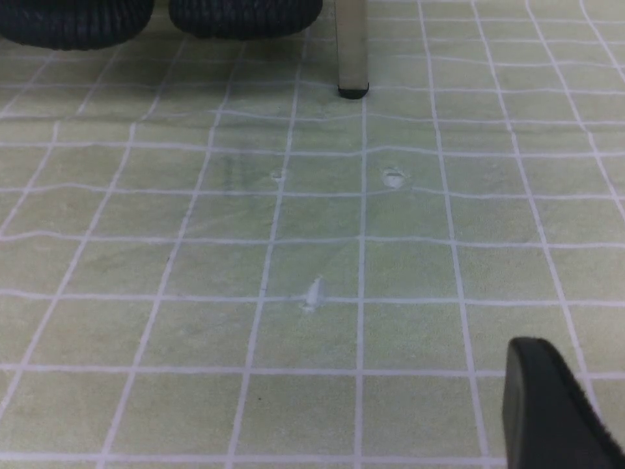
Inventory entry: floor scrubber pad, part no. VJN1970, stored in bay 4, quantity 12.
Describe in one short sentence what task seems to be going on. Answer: No clear task is visible, as the gripper is over a mostly empty stretch of floor and isn't holding anything in view.
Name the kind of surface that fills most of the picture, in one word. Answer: Tile
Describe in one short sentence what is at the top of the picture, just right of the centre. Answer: It is the lower end of a narrow, upright leg with a black foot.
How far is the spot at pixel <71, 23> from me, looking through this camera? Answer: Somewhere near 13.1 inches.
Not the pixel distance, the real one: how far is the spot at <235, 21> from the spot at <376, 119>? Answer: approx 4.4 inches
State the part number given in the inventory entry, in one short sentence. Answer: The part number is VJN1970.
